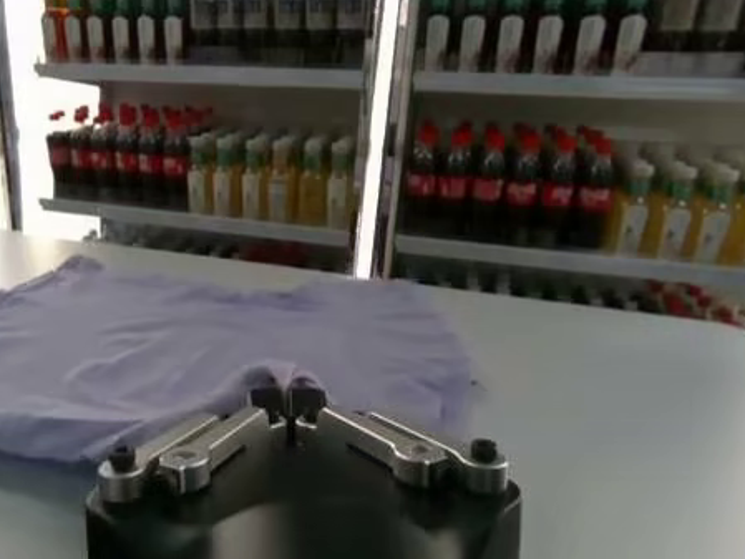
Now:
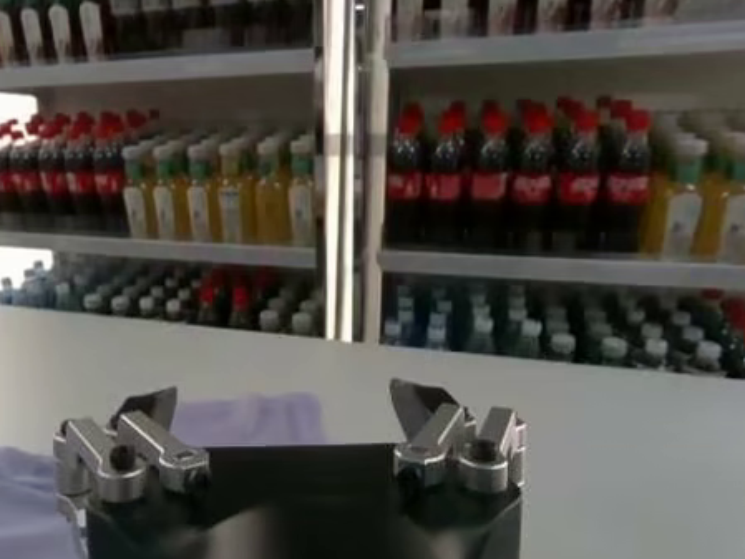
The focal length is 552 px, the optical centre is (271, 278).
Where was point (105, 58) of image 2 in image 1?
[181, 63]
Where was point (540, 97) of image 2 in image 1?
[532, 122]
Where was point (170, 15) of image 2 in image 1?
[240, 33]
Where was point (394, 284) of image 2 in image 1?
[405, 264]
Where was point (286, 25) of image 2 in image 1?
[337, 50]
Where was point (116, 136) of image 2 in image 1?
[182, 127]
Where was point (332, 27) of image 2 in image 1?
[379, 58]
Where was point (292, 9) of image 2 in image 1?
[343, 37]
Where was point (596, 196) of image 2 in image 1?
[570, 203]
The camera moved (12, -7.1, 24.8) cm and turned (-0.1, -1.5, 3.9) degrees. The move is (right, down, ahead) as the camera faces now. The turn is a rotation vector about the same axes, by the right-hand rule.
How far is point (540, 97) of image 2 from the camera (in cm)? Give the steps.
Match in image 1: (532, 122)
Lens distortion: small
Without the rotation = (532, 122) rotated by (0.1, 1.5, -3.9) degrees = (539, 101)
Parallax in y = 101 - 97 = 4 px, too small to triangulate
Estimated depth: about 116.2 cm
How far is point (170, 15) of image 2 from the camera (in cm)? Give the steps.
Match in image 1: (240, 33)
Lens distortion: small
Without the rotation = (240, 33) rotated by (0.1, 1.5, -3.9) degrees = (238, 34)
Parallax in x = 238 - 170 = 68 px
Pixels from centre = 238 - 271 = -33 px
Depth = (focal length * move right - pixels from centre * move ahead) / parallax = (552 * 12 - (-33) * 24.8) / 68 = (6624 - (-818.4)) / 68 = 7442.4 / 68 = 109.4 cm
